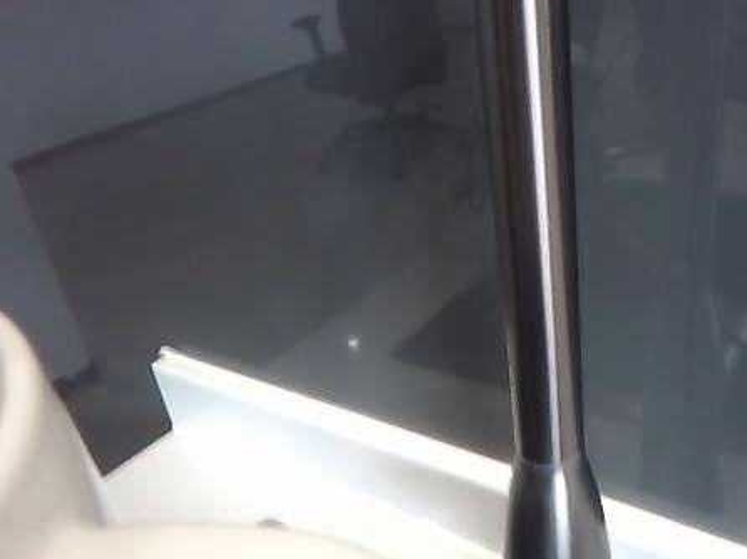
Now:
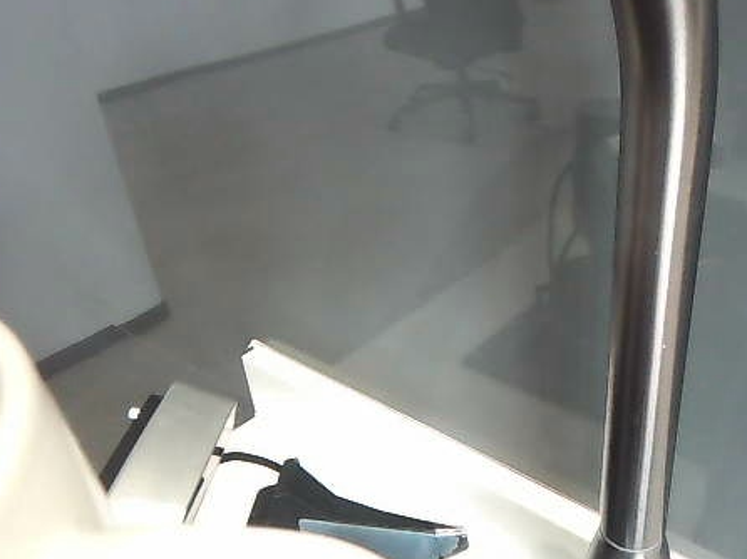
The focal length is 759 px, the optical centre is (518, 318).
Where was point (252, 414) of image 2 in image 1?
[168, 427]
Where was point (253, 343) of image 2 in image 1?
[163, 350]
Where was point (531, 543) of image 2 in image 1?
[466, 513]
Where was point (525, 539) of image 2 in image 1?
[459, 511]
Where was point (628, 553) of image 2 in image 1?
[547, 469]
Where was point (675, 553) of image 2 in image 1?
[610, 497]
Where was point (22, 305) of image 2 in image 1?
out of view
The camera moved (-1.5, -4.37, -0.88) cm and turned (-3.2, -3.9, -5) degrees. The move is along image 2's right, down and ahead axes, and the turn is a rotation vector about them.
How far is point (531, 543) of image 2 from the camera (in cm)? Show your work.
Same point in image 1: (466, 513)
Lens distortion: small
Without the rotation = (466, 513) rotated by (3.2, 3.9, 5) degrees = (503, 465)
Shift in y = 465 - 543 = -78 px
Pixels from centre = 465 - 318 = 147 px
Depth = (focal length * move down - pixels from centre * move ahead) / shift = (759 * (-4.37) - 147 * (-0.88)) / (-78) = (-3316.83 - (-129.36)) / (-78) = -3187.47 / (-78) = 40.9 cm
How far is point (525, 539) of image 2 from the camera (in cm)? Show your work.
Same point in image 1: (459, 511)
Lens distortion: small
Without the rotation = (459, 511) rotated by (3.2, 3.9, 5) degrees = (497, 462)
Shift in y = 462 - 539 = -77 px
Pixels from centre = 462 - 318 = 144 px
Depth = (focal length * move down - pixels from centre * move ahead) / shift = (759 * (-4.37) - 144 * (-0.88)) / (-77) = (-3316.83 - (-126.72)) / (-77) = -3190.11 / (-77) = 41.4 cm
